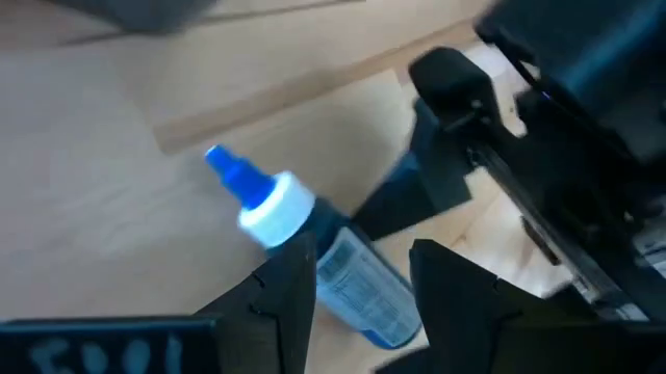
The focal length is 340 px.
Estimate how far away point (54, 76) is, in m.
0.102
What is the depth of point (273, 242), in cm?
12.4
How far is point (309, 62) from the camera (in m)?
0.169
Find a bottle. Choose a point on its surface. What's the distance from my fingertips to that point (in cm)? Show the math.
Where the fingertips would meet: at (367, 249), depth ≈ 11.0 cm
Bottle: at (364, 290), depth ≈ 13.7 cm
Ahead = object depth - fingertip depth = 13.7 - 11.0 = 2.7 cm
Right of the fingertips ≈ 0.2 cm
Down from the fingertips ≈ 2.2 cm
Total distance = √(ahead² + right² + down²) = √(2.7² + 0.2² + 2.2²) = 3.5 cm
